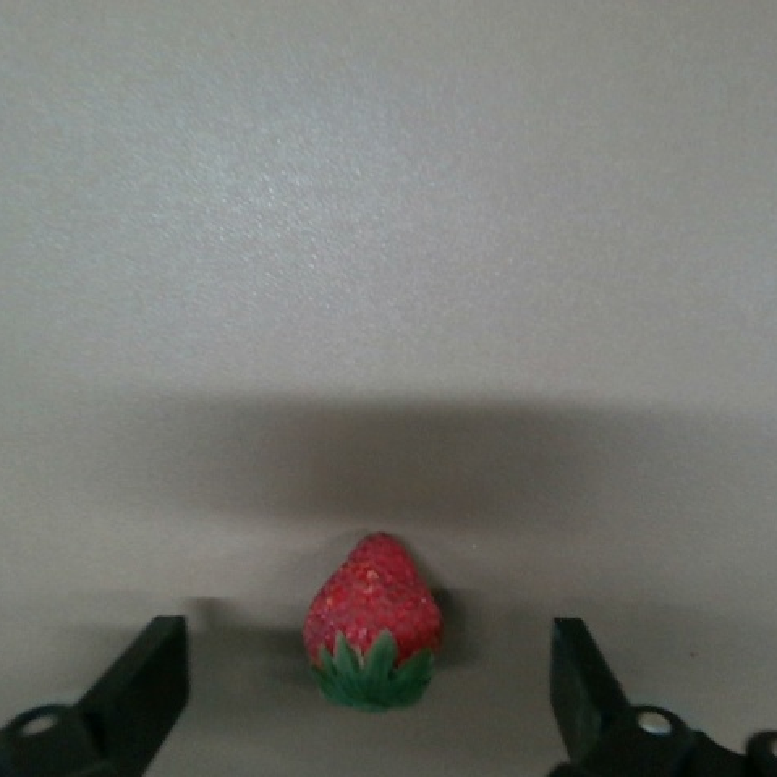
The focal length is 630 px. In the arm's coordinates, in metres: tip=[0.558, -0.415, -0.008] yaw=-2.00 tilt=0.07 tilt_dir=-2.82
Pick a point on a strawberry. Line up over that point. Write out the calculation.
Strawberry: pixel (374, 615)
Going straight down, the gripper lands at: (370, 632)
Offset right in the image ~ 0.002 m
Offset up in the image ~ 0.019 m
Image right, in the arm's axes = (cos(yaw), sin(yaw)) = (cos(-2.00), sin(-2.00)) = (-0.416, -0.909)
Image up, in the arm's axes = (-sin(yaw), cos(yaw)) = (0.909, -0.416)
Move = offset right * image right + offset up * image up = 0.002 * (-0.416, -0.909) + 0.019 * (0.909, -0.416) = (0.016, -0.010) m
Target = tip + move = (0.558, -0.415) + (0.016, -0.010) = (0.574, -0.425) m
Length of the move = sqrt(0.016**2 + (-0.010)**2) = 0.019 m
Lined up before moving (within 0.02 m)? 0.019 < 0.02, so yes
